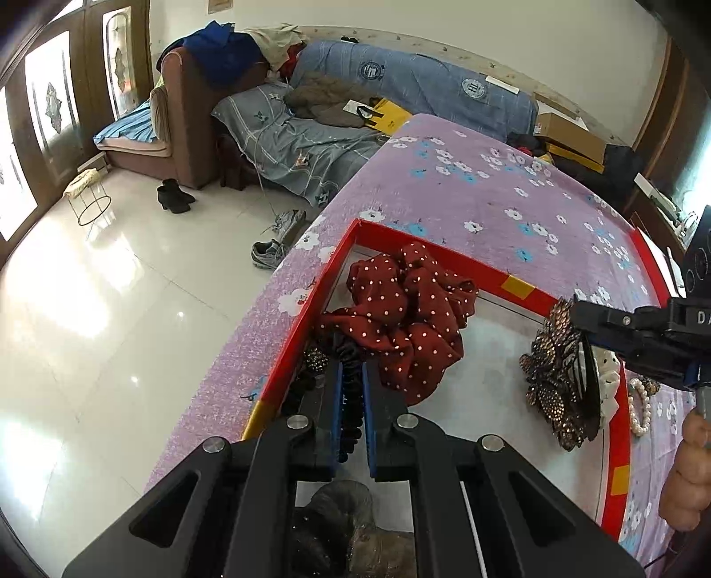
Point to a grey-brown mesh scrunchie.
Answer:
(346, 520)

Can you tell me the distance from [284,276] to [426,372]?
0.113 m

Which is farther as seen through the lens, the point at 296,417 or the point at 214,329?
the point at 214,329

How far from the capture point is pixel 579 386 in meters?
0.112

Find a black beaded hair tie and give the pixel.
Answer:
[350,400]

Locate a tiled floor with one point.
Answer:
(110, 311)

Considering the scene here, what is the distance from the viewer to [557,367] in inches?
4.78

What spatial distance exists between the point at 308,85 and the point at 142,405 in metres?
1.769

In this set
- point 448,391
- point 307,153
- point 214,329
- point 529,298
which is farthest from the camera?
point 307,153

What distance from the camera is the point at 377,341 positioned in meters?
0.123

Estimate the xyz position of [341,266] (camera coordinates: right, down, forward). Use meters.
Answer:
(-0.007, -0.019, 0.167)

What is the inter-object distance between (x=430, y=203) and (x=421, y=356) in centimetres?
19.0

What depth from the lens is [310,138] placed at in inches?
42.43

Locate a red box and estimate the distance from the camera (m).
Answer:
(444,253), 0.170 m

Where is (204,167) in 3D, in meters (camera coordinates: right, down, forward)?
(-0.893, -0.777, 1.327)

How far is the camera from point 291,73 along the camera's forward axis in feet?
4.135

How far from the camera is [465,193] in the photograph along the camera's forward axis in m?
0.291

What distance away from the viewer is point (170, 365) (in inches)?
33.63

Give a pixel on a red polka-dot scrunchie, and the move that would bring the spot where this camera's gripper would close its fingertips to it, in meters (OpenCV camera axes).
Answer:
[400,311], offset (0.023, -0.028, 0.001)

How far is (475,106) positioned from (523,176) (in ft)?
3.630

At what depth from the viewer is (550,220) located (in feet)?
1.004

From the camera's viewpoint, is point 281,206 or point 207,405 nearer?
point 207,405

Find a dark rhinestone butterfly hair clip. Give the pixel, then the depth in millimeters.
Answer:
[556,369], 121 millimeters
